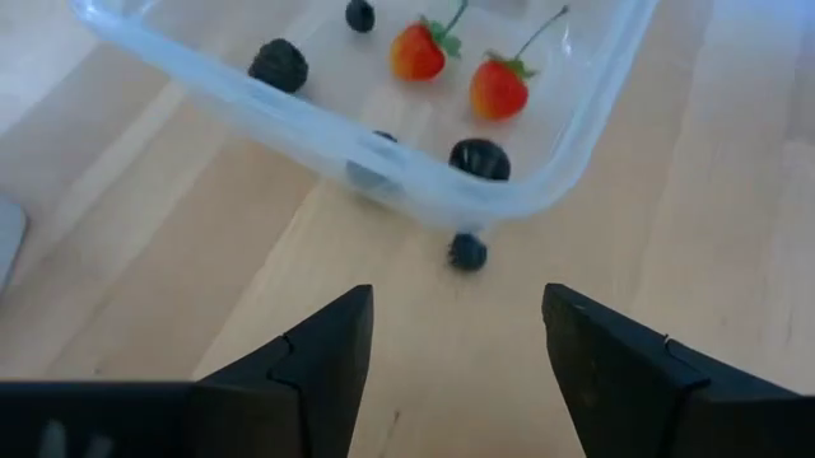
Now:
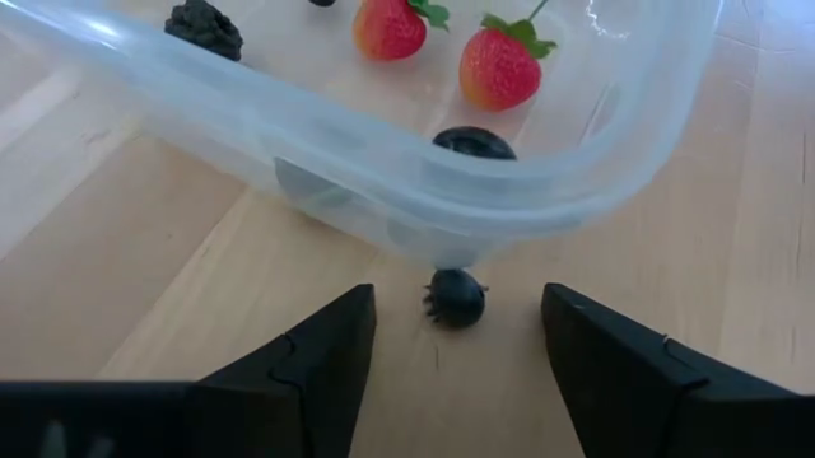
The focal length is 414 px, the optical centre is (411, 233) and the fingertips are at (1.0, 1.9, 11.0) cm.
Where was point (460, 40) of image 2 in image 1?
[469, 65]
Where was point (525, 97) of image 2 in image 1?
[516, 111]
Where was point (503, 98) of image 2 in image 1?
[501, 113]
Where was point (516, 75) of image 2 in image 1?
[510, 97]
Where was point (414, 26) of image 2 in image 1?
[436, 56]
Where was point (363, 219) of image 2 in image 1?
[406, 201]
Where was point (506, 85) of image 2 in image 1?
[502, 105]
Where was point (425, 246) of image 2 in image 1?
[448, 218]
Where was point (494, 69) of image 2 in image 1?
[495, 93]
